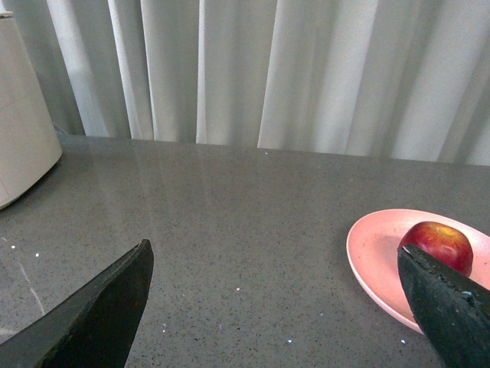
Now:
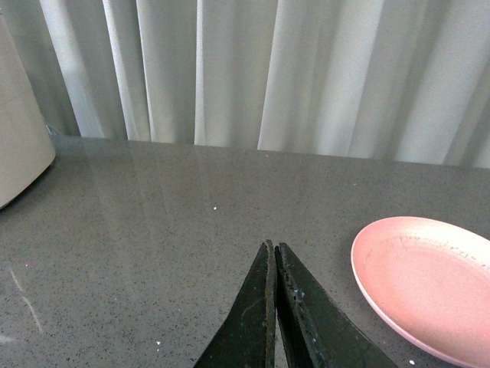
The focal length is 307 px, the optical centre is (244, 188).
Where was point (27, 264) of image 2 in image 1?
[37, 254]
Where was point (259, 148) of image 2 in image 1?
[258, 146]
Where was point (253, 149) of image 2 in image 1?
[253, 147]
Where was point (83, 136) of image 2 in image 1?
[87, 135]
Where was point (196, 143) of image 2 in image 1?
[198, 142]
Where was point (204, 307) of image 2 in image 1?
[207, 293]
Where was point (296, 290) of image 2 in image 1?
on the gripper
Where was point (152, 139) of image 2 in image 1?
[155, 138]
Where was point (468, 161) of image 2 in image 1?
[462, 158]
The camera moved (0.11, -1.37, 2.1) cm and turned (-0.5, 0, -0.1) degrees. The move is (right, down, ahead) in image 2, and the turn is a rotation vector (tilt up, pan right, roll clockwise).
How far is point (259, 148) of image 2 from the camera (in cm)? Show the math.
In image 1: (258, 146)
Lens distortion: small
With the camera's turn undone = (258, 146) rotated by (0.5, 0, 0.1) degrees = (258, 143)
Shift in y = 143 - 148 = -5 px, too small to triangulate
Depth ~ 72.2 cm
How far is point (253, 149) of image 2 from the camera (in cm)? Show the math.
In image 1: (253, 147)
Lens distortion: small
With the camera's turn undone = (253, 147) rotated by (0.5, 0, 0.1) degrees = (253, 144)
Shift in y = 144 - 149 = -5 px, too small to triangulate
Depth ~ 74.9 cm
